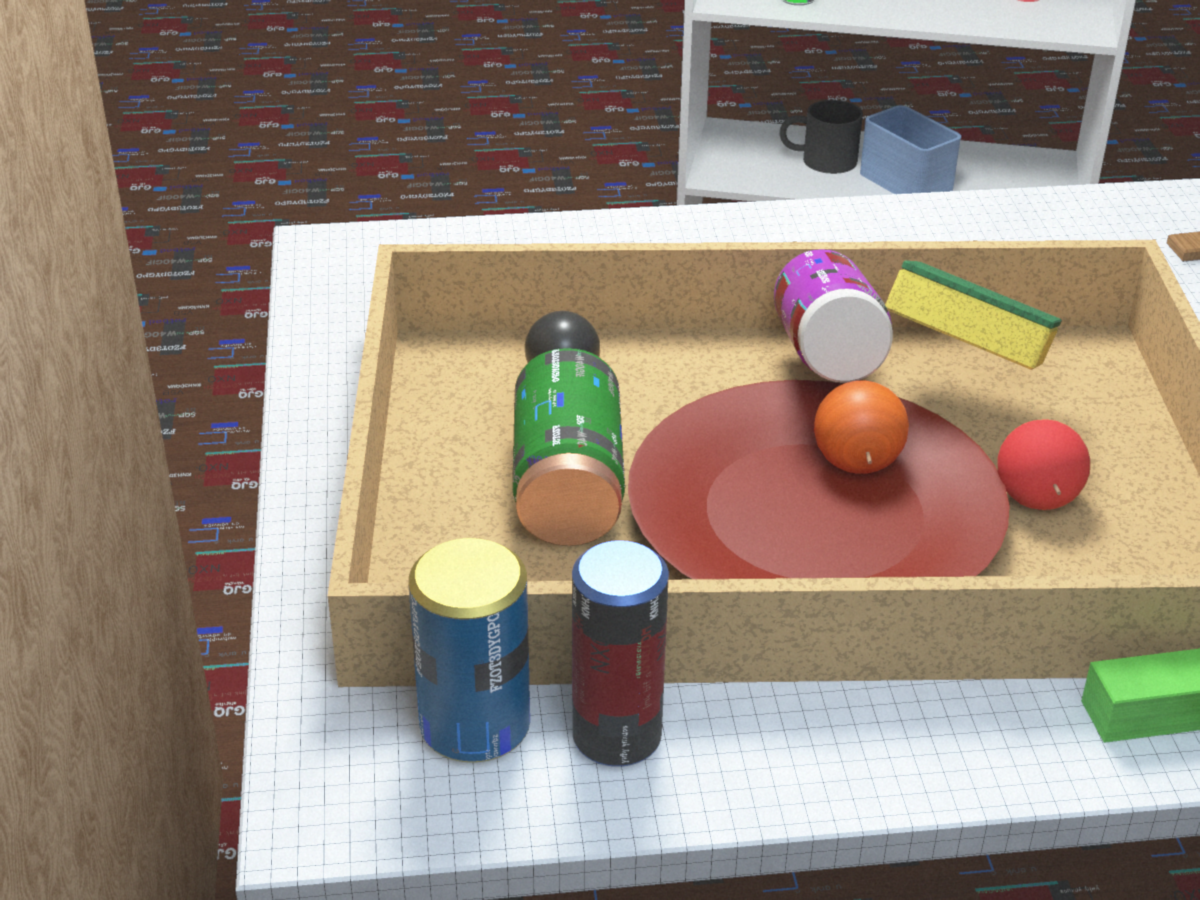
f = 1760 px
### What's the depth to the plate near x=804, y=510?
Close to 1.20 meters.

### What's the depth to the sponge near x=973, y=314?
Close to 1.22 meters.

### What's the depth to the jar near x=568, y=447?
Close to 1.15 meters.

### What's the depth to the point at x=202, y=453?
Close to 2.39 meters.

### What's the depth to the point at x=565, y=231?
Close to 1.51 meters.

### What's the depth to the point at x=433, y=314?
Close to 1.38 meters.

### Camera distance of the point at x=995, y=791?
It's 1.01 meters away.

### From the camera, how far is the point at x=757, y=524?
It's about 1.19 meters away.

